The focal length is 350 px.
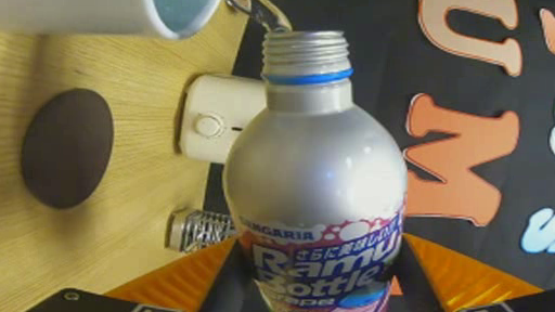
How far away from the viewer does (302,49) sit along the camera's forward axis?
0.10 m

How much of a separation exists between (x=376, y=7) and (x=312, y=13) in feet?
0.47

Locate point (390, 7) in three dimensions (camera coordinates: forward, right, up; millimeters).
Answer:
(687, 246, 374)

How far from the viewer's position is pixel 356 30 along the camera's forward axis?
705 mm

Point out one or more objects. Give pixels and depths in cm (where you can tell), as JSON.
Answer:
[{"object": "round dark brown coaster", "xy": [66, 147]}, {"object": "silver aluminium bottle", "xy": [314, 166], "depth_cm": 10.4}]

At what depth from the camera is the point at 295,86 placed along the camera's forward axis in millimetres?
104

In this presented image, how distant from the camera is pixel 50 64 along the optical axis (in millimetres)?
184

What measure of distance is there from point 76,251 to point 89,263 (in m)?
0.03

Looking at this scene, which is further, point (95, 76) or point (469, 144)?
point (469, 144)

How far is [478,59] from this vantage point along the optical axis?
2.231 ft

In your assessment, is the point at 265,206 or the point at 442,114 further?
the point at 442,114

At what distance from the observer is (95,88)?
244 mm

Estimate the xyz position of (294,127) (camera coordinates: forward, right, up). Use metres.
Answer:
(0.108, 0.005, 0.010)

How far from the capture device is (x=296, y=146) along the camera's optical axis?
10.6 centimetres

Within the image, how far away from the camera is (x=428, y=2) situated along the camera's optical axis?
0.68 m

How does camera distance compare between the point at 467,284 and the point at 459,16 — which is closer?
the point at 467,284

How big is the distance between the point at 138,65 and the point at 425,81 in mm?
613

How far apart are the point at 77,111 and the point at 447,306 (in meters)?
0.25
